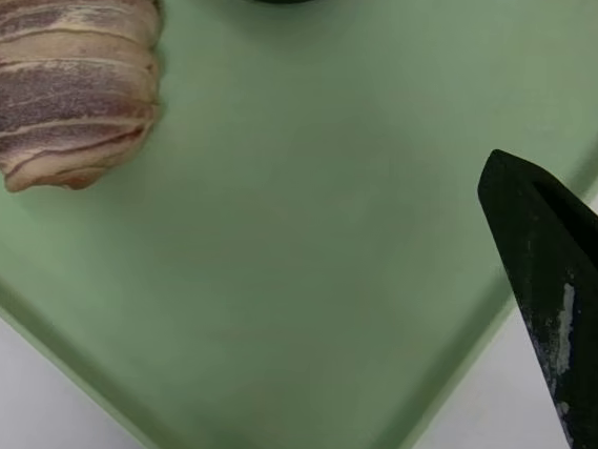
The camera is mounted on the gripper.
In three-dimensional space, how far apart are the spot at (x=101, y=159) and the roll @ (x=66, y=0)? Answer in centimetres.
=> 5.4 cm
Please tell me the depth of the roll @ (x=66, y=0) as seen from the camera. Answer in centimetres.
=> 21.5 cm
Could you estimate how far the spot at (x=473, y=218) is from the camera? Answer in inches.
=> 9.7 in
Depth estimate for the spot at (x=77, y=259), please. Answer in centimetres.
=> 24.3 cm
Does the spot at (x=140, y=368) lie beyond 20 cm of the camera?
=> Yes
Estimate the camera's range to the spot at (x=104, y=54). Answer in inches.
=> 8.5 in
